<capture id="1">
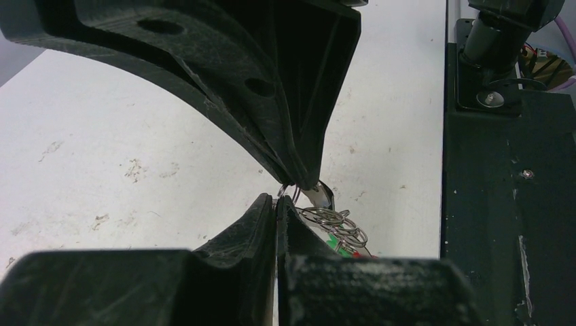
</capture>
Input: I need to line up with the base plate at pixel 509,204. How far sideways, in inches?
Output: right by 8.8 inches
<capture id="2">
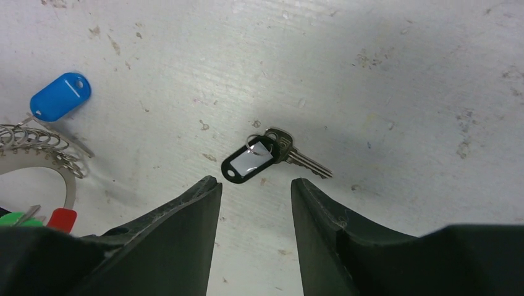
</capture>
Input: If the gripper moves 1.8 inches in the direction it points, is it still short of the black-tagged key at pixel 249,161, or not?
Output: no
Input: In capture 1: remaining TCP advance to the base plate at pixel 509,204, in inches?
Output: approximately 2.9 inches
